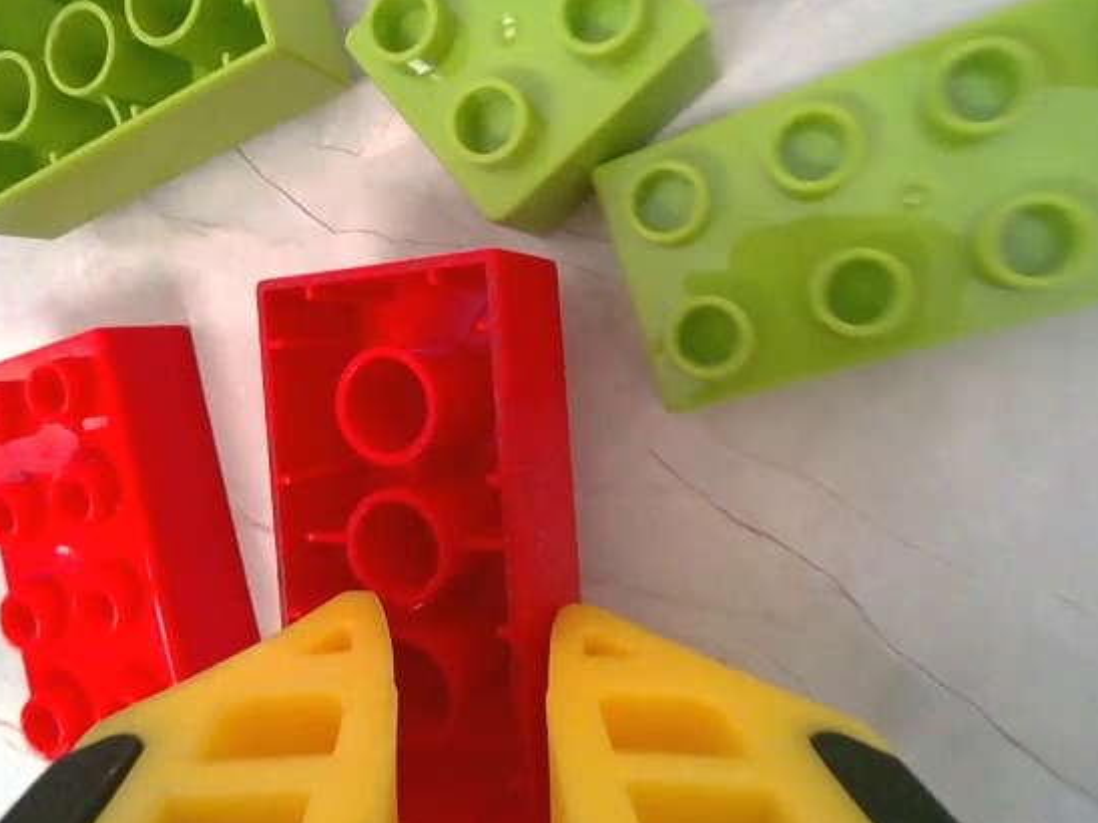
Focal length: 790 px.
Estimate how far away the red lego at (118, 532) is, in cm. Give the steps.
True span ≈ 3.5 cm
Opposite edges: (4, 559), (227, 508)
Apparent span = √((227 - 4)² + (559 - 508)²) = 229 px
Distance = focal length × true span / apparent span = 790 × 3.5 / 229 = 12.1 cm
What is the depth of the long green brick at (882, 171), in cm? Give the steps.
True span ≈ 3.0 cm
Opposite edges: (851, 70), (935, 341)
Apparent span = √((935 - 851)² + (341 - 70)²) = 284 px
Distance = focal length × true span / apparent span = 790 × 3.0 / 284 = 8.3 cm
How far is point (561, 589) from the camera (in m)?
0.093
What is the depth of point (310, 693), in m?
0.070
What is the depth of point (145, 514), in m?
0.114
